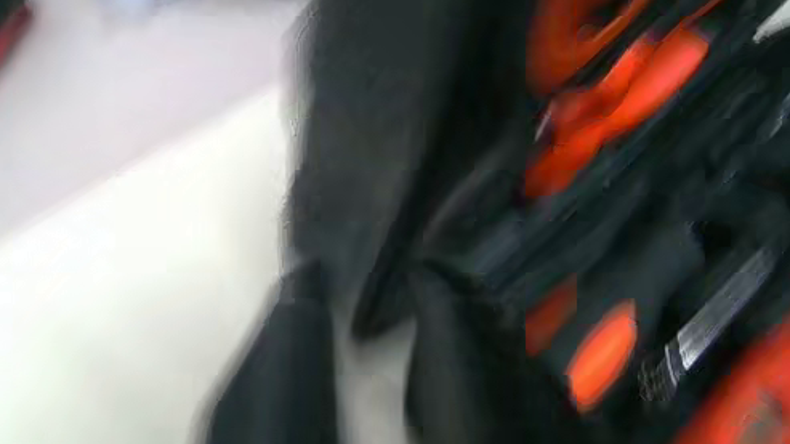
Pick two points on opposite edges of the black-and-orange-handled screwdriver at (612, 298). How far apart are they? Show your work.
Physical span ≈ 2.0 cm
Opposite edges: (586, 276), (655, 334)
Span in pixels = sqrt((655 - 586)^2 + (334 - 276)^2) = 90 px
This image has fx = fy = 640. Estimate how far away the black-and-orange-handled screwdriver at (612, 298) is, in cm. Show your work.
Depth = focal length * physical span / span in pixels = 640 * 2.0 / 90 = 14.2 cm
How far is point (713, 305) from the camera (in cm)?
15.0
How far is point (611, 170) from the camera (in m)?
0.167
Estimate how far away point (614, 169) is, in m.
0.167
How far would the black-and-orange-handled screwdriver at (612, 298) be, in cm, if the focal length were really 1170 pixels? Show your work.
Depth = focal length * physical span / span in pixels = 1170 * 2.0 / 90 = 26.0 cm
